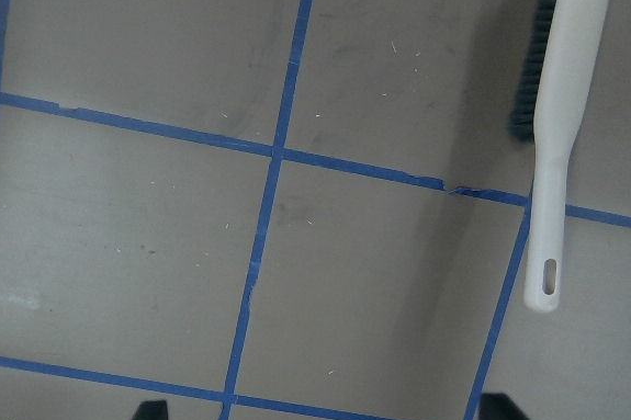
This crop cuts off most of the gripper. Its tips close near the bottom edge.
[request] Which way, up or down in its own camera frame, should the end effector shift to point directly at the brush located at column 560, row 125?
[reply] Up.
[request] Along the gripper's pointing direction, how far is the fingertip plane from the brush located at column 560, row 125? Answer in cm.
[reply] 25.2 centimeters.
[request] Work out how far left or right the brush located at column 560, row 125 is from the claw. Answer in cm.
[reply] Right 20.3 centimeters.
